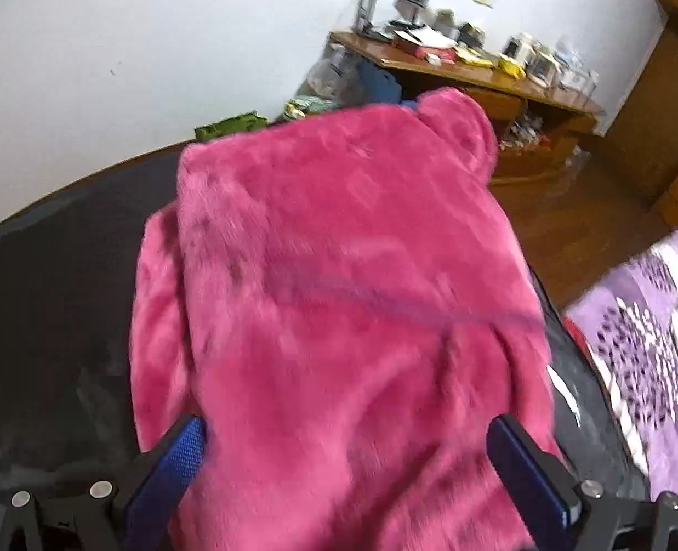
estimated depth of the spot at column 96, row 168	46.1 in
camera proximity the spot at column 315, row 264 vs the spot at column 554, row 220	the spot at column 315, row 264
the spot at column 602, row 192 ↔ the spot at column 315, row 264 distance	113.8 in
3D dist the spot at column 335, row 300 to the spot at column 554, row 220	75.2 in
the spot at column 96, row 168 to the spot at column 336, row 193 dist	60.2 in
